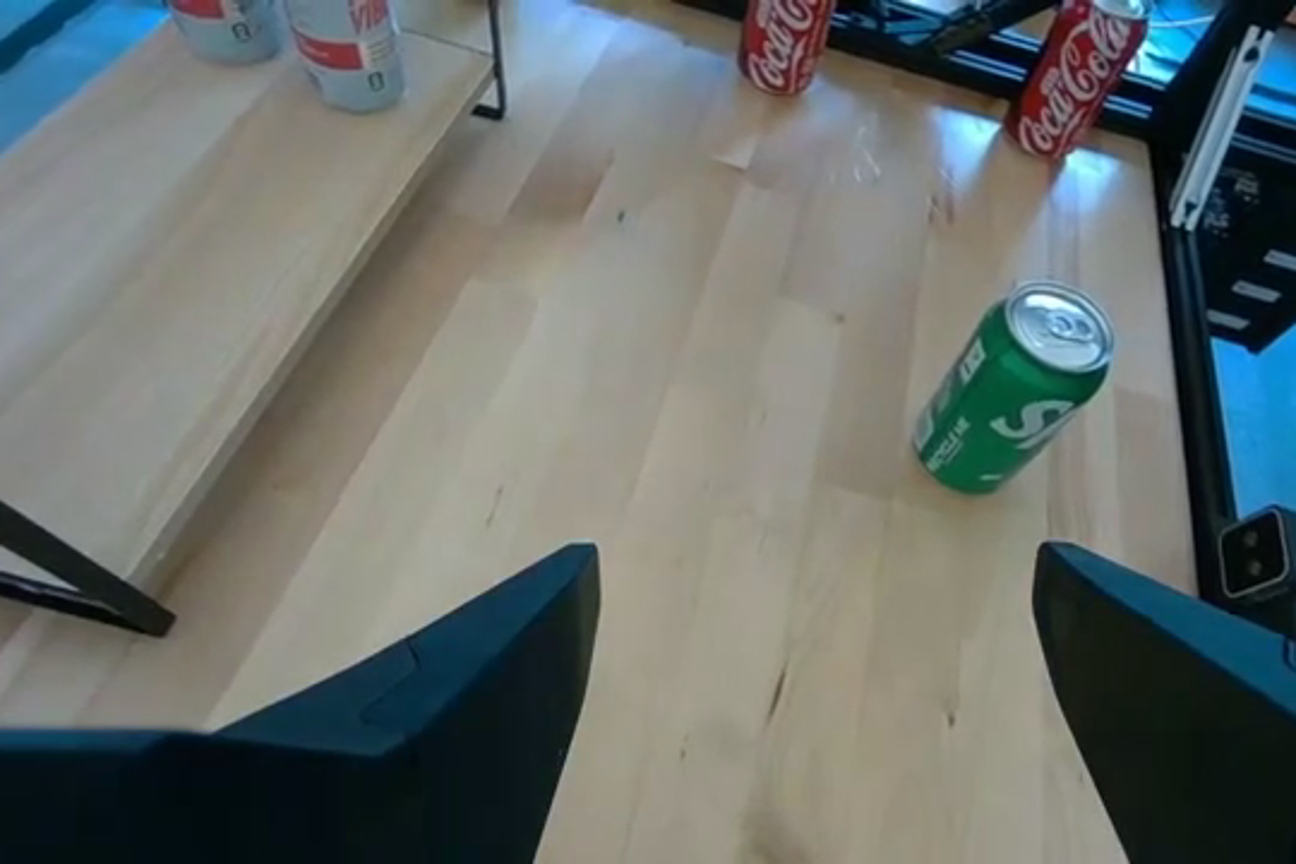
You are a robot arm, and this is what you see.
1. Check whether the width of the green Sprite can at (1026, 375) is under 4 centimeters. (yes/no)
No
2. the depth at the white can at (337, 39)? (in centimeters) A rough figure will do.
43 centimeters, roughly.
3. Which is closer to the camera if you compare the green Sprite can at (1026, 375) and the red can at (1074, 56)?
The green Sprite can is in front.
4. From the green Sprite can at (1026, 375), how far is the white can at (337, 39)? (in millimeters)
Looks like 417 millimeters.
